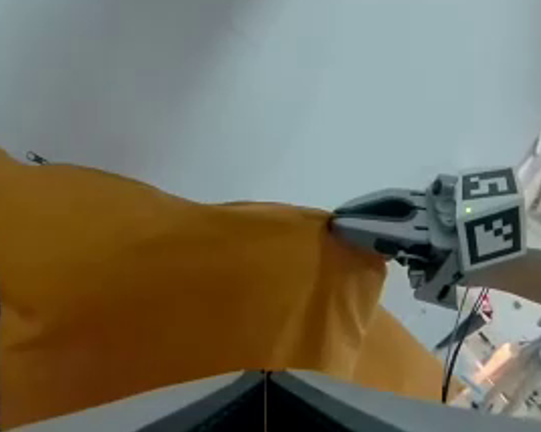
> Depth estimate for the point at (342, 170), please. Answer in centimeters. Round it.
84 centimeters
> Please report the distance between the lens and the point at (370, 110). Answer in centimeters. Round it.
74 centimeters
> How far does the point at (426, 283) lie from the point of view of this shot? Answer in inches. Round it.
12 inches
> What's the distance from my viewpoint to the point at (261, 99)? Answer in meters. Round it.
0.56 meters
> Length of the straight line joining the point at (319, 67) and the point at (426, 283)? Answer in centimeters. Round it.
47 centimeters
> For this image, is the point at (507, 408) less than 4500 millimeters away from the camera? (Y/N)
Y
